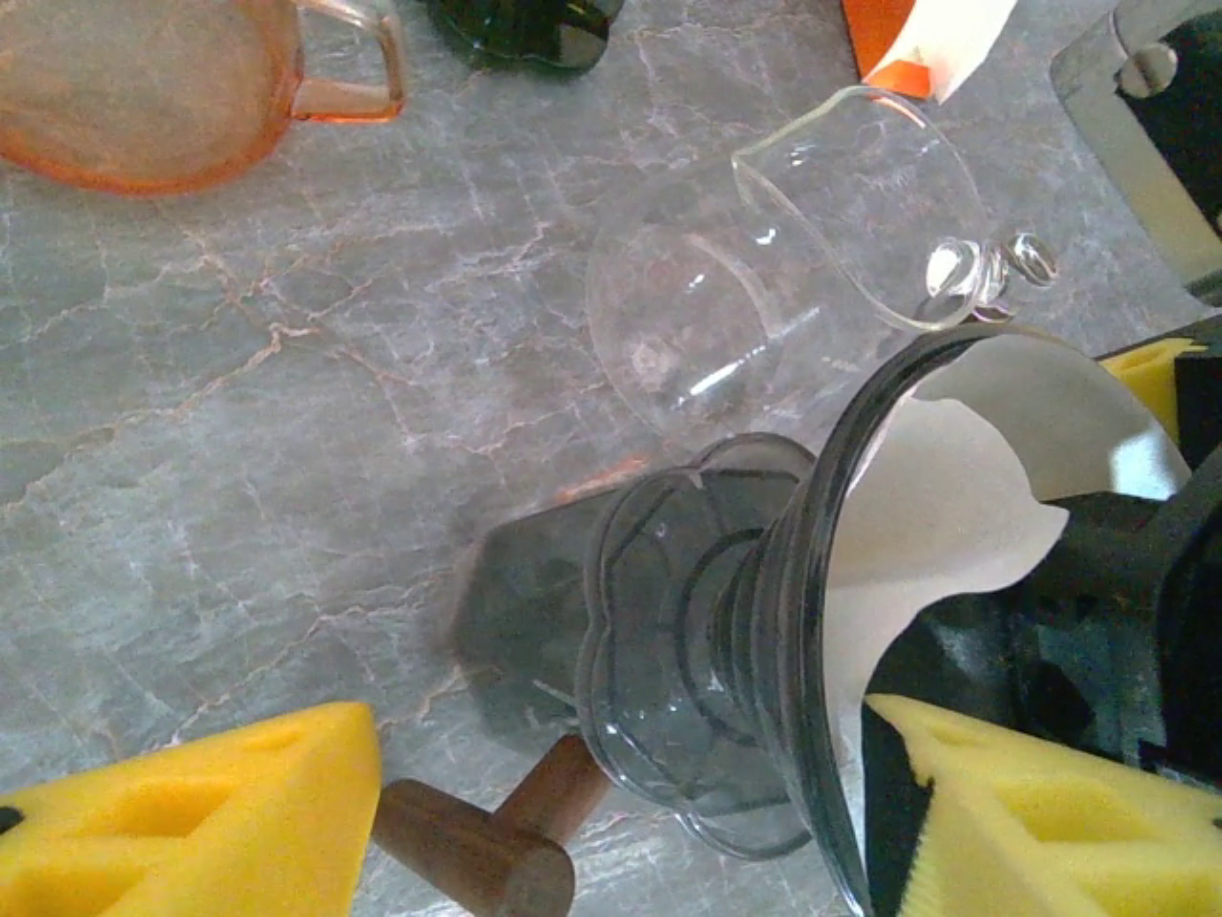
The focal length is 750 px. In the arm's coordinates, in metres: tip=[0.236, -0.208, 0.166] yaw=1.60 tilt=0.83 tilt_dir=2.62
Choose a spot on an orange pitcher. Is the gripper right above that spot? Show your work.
Orange pitcher: pixel (128, 96)
Spot straight below the gripper: (358, 680)
Gap right in the image ≈ -0.080 m
Gap up in the image ≈ 0.174 m
Image right, in the arm's axes = (cos(yaw), sin(yaw)) = (cos(1.60), sin(1.60)) = (-0.029, 1.000)
Image up, in the arm's axes = (-sin(yaw), cos(yaw)) = (-1.000, -0.029)
Move = gap right × image right + gap up × image up = -0.080 × (-0.029, 1.000) + 0.174 × (-1.000, -0.029) = (-0.172, -0.085) m
Goal = tip + move = (0.236, -0.208) + (-0.172, -0.085) = (0.064, -0.293) m
Distance to move = √((-0.172)² + (-0.085)²) = 0.192 m
Lined up (within 0.02 m)? 0.192 ≥ 0.02, so no
